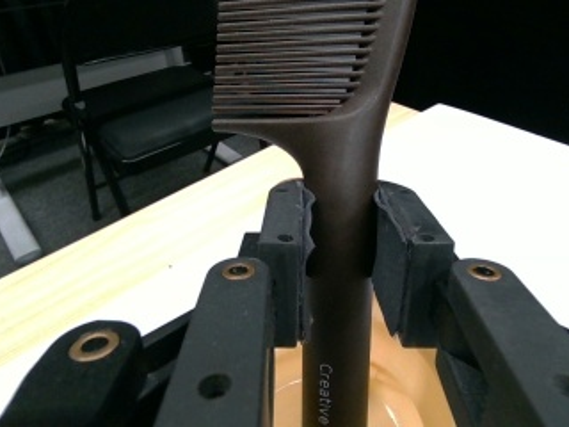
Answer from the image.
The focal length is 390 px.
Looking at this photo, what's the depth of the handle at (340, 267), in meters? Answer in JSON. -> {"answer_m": 0.100}
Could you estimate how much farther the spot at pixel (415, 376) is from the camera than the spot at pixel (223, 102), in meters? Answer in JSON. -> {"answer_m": 0.064}
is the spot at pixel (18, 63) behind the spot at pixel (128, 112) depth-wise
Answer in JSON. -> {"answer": true}
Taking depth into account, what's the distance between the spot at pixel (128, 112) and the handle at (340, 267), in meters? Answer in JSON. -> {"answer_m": 0.987}
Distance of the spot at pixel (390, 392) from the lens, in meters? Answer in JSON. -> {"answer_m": 0.184}
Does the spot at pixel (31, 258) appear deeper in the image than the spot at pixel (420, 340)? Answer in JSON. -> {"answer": true}
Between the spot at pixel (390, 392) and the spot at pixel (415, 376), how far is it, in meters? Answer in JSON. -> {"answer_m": 0.022}
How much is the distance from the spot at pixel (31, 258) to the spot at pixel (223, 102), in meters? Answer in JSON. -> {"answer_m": 1.291}
